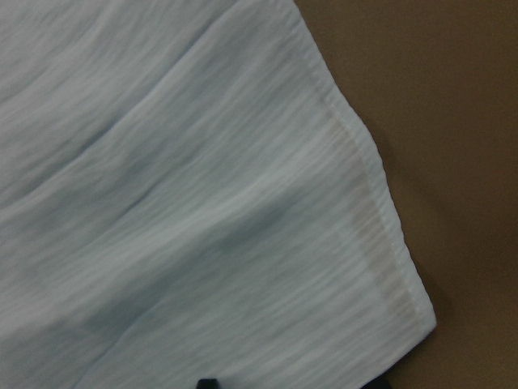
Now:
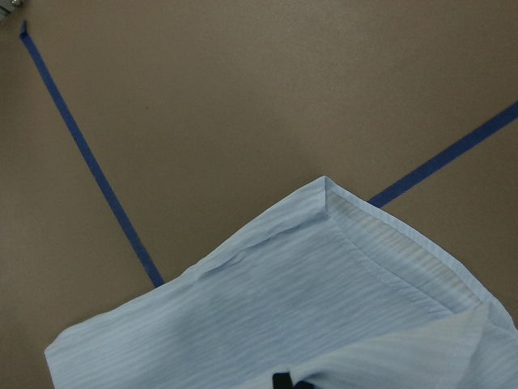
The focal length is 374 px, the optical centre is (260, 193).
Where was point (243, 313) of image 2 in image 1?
out of view
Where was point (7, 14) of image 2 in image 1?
out of view
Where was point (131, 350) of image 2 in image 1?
out of view
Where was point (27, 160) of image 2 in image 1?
out of view
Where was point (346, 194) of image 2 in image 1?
out of view
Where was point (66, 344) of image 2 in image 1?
out of view
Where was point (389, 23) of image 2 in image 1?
out of view
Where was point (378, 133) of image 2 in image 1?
out of view
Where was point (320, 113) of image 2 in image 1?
out of view
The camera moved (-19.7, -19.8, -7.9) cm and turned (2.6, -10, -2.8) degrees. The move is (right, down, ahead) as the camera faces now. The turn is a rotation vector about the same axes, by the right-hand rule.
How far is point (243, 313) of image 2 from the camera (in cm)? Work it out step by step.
Same point in image 1: out of view, so can't triangulate
Depth ≈ 30.1 cm
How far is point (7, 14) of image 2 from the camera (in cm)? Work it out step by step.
Same point in image 1: out of view, so can't triangulate
Depth ≈ 39.2 cm
